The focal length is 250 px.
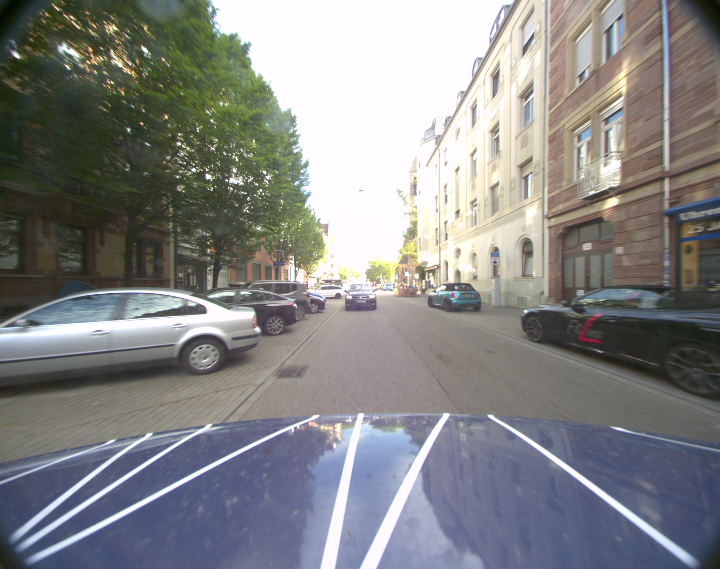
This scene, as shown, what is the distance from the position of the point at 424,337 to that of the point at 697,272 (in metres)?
7.16

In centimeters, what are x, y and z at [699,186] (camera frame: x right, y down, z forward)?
(808, -240, 605)

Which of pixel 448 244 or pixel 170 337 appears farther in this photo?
pixel 448 244

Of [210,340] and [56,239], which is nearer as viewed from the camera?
[210,340]

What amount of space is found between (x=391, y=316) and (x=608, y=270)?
8.06 m

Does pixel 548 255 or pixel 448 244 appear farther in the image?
pixel 448 244

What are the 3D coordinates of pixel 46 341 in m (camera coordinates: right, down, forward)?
(-4.14, 0.71, 3.32)

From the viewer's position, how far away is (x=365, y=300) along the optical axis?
48.2 feet

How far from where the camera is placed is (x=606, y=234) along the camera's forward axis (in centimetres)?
1037

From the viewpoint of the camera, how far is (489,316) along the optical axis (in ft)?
37.3

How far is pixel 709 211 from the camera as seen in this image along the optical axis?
18.8 feet

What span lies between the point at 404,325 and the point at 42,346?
8.77 meters

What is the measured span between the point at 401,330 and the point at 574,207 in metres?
7.84

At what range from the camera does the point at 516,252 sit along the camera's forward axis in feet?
43.9

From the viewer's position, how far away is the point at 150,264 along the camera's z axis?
1525 cm

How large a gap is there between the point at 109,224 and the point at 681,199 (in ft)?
65.2

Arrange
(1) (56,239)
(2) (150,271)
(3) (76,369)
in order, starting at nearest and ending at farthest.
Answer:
(3) (76,369) → (1) (56,239) → (2) (150,271)

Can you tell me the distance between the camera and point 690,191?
20.2 ft

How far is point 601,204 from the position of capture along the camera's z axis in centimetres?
837

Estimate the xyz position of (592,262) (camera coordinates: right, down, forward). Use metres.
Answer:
(8.17, -0.87, 8.92)

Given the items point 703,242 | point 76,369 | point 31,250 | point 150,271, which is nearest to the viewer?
point 76,369

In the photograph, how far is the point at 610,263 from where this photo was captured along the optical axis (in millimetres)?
8386

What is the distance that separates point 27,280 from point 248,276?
691 inches
